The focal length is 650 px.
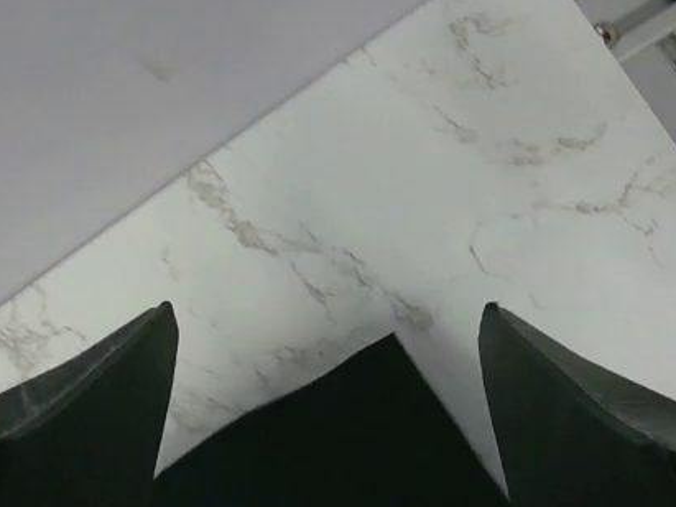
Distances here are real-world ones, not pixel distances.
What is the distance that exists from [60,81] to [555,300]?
0.703 ft

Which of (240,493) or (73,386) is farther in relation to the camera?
(240,493)

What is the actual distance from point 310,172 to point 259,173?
29 mm

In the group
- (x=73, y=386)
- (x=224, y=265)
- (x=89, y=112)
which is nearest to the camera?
(x=73, y=386)

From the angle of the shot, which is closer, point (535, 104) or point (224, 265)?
point (535, 104)

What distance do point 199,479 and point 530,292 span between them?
7.41 inches

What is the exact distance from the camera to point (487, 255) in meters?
0.28

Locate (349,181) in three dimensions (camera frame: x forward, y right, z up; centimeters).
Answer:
(31.0, 0.5, 3.5)

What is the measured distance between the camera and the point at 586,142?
27.2 centimetres

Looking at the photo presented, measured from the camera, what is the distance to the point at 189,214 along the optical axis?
0.34m

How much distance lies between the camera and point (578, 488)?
0.09 meters

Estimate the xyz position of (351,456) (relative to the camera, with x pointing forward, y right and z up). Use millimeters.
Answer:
(298, 6, -93)

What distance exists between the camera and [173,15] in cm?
22.7

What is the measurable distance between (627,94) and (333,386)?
0.599 ft

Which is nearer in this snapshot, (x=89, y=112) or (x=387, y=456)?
(x=89, y=112)

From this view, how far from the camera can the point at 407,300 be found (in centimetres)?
29.6

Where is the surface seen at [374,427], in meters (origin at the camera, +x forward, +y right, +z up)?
(0.295, 0.016, -0.079)

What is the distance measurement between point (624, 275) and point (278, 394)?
0.17 meters

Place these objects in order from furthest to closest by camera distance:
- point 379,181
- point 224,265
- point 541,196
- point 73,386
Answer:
point 224,265 > point 379,181 > point 541,196 > point 73,386

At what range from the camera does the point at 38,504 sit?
8.1 cm

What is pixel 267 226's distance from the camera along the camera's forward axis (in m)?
0.33

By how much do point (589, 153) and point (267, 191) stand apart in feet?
0.50

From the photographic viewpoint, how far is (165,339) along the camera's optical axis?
140mm
